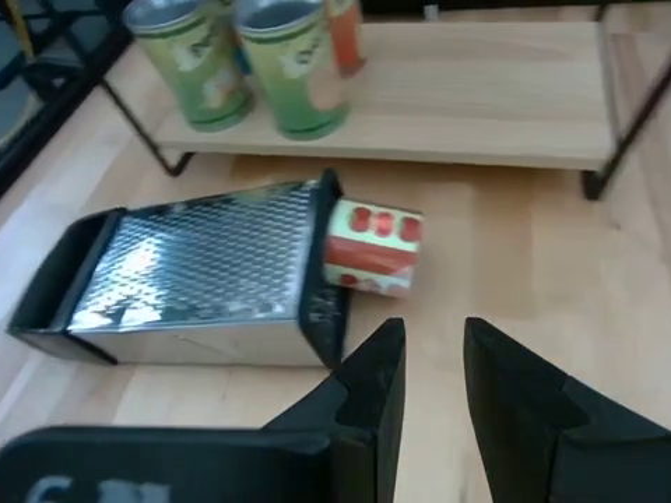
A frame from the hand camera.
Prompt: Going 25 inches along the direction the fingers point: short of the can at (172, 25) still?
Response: no

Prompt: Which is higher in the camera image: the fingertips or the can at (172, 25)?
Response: The can at (172, 25) is higher in the camera image.

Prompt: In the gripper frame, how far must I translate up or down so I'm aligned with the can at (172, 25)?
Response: I'd say 4.0 inches up.

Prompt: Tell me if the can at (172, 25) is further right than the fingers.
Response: no

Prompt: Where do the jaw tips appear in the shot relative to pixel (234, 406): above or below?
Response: In the shot, the jaw tips are above pixel (234, 406).

